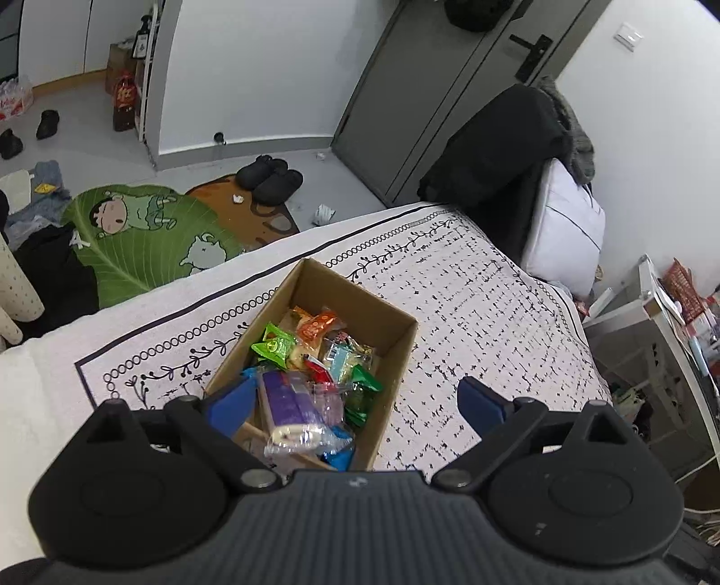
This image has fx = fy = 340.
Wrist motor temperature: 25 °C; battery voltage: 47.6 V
Input: In this photo, does the snack box at 315,360 lie less than 59 centimeters from the point the shot was taken from? (Y/N)
Output: Y
Input: Which is nearer to the camera, would you say: the point at 140,59 or the point at 363,139?
Output: point at 140,59
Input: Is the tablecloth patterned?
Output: Yes, it has black patterns
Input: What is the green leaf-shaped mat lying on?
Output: The grey floor
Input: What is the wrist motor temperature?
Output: 25 °C
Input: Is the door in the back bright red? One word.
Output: No
Input: Nearer to camera: the point at 235,165, or the point at 215,238?
Output: point at 215,238
